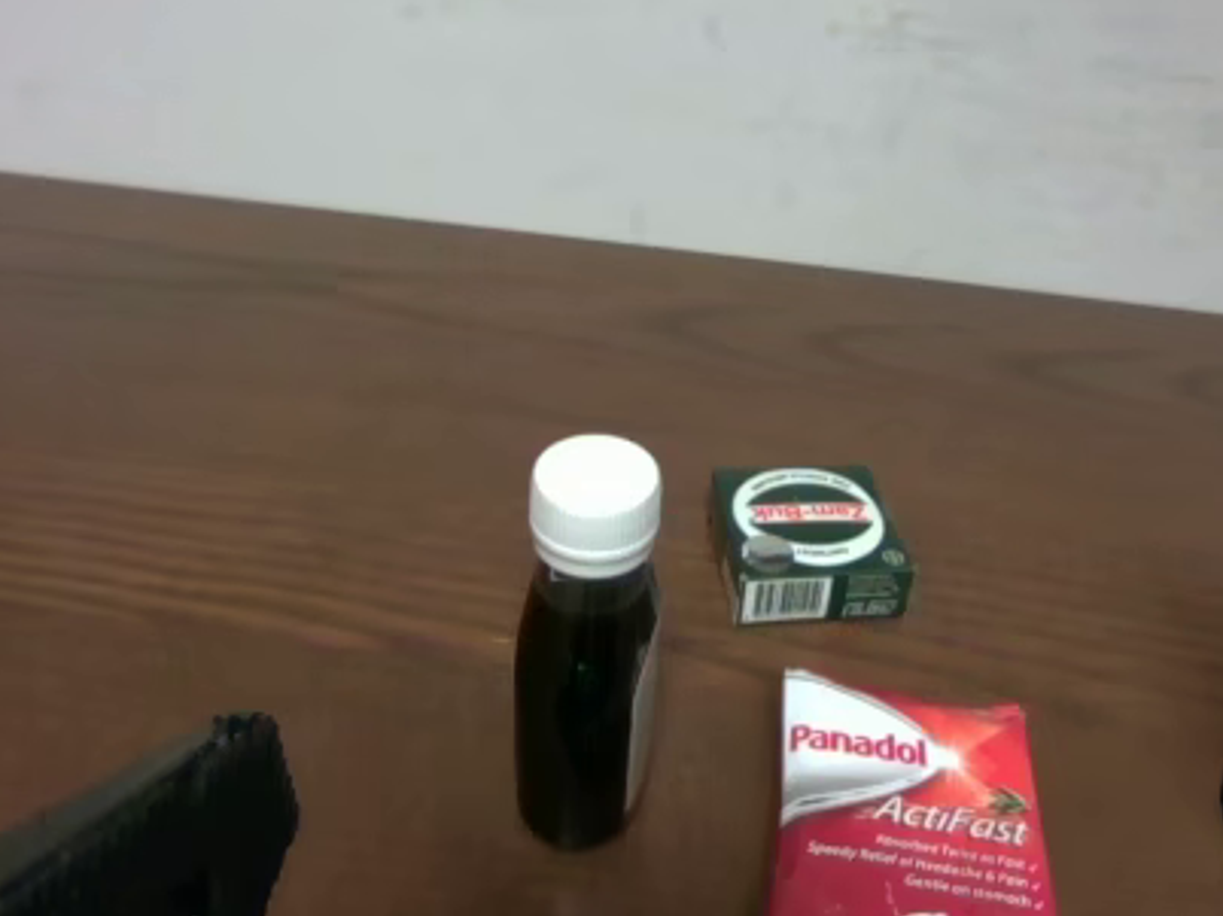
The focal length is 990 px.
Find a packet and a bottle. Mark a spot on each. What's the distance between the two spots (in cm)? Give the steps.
Packet: pixel (914, 874), depth ≈ 23.4 cm
Bottle: pixel (588, 631), depth ≈ 22.9 cm
Gap across the image ≈ 9.7 cm
Depth gap = 23.4 - 22.9 = 0.5 cm
Total distance = √(gap across the image² + depth gap²) = √(9.7² + 0.5²) = 9.7 cm
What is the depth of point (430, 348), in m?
0.487
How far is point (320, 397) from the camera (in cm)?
44.1
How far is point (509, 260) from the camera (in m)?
0.581
